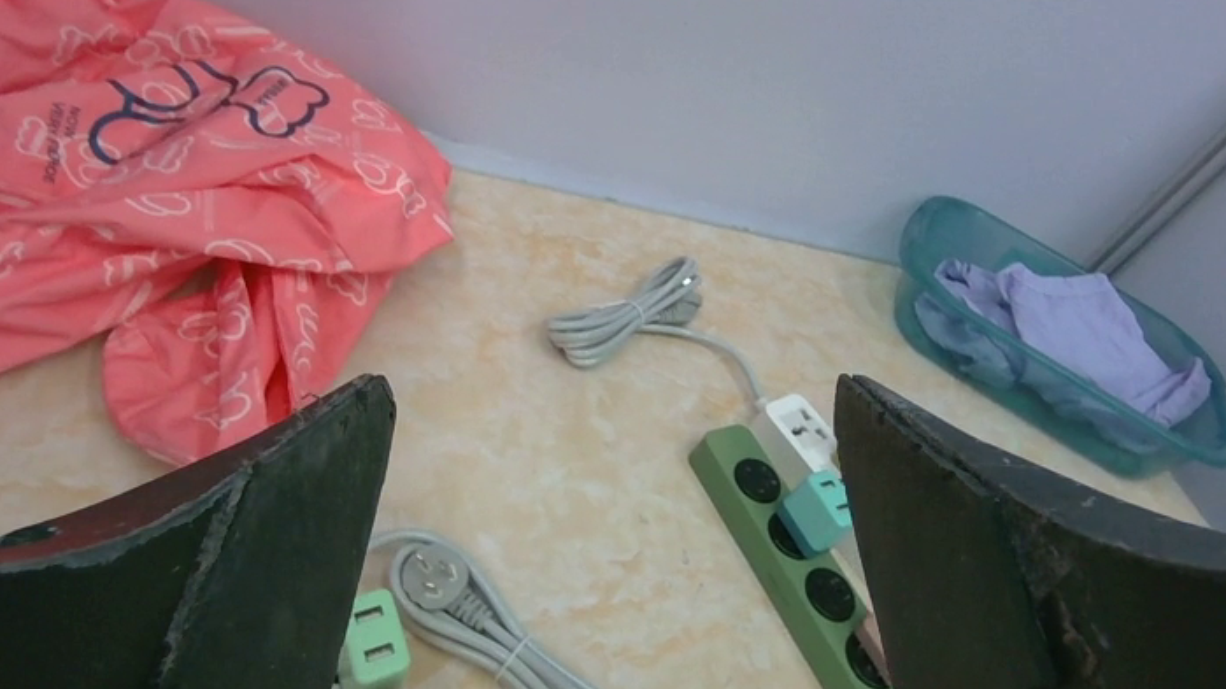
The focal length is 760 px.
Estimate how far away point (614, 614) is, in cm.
46.8
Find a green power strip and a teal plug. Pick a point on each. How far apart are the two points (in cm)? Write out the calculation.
Green power strip: pixel (819, 607), depth: about 48.7 cm
Teal plug: pixel (814, 507), depth: about 49.5 cm
Offset across the image: about 6.3 cm
Depth offset = 49.5 - 48.7 = 0.8 cm
Straight-line distance = sqrt(offset across the image^2 + depth offset^2) = sqrt(6.3^2 + 0.8^2) = 6.4 cm
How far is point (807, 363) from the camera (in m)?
0.712
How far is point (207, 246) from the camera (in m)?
0.458
